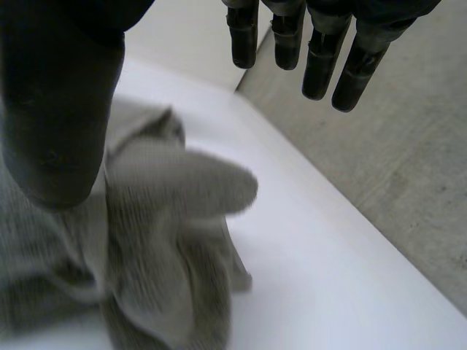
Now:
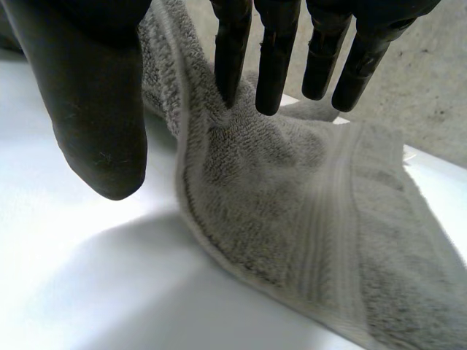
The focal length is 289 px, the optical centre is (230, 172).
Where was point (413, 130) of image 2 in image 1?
[433, 264]
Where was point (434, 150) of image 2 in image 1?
[449, 293]
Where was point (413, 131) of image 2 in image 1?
[433, 265]
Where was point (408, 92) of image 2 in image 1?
[439, 227]
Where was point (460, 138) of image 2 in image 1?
out of view
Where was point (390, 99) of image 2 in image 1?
[420, 225]
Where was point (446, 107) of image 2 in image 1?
out of view
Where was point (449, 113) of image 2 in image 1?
out of view
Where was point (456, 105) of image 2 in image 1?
out of view
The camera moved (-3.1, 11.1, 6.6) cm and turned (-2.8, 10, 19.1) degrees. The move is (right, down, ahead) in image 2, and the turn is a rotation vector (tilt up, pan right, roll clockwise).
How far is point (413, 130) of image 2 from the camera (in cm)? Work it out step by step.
In image 1: (433, 264)
Lens distortion: small
With the camera's turn undone = (433, 264) rotated by (2.8, -10, -19.1) degrees = (379, 185)
Parallax in y = 185 - 130 = 55 px
Pixels from centre = 185 - 172 = 13 px
Depth = (focal length × move down - pixels from centre × move ahead) / parallax = (289 × 11.1 - 13 × 6.6) / 55 = (3207.9 - 85.8) / 55 = 3122.1 / 55 = 56.8 cm
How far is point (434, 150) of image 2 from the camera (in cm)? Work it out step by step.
In image 1: (449, 293)
Lens distortion: small
With the camera's turn undone = (449, 293) rotated by (2.8, -10, -19.1) degrees = (398, 204)
Parallax in y = 204 - 150 = 54 px
Pixels from centre = 204 - 172 = 32 px
Depth = (focal length × move down - pixels from centre × move ahead) / parallax = (289 × 11.1 - 32 × 6.6) / 54 = (3207.9 - 211.2) / 54 = 2996.7 / 54 = 55.5 cm
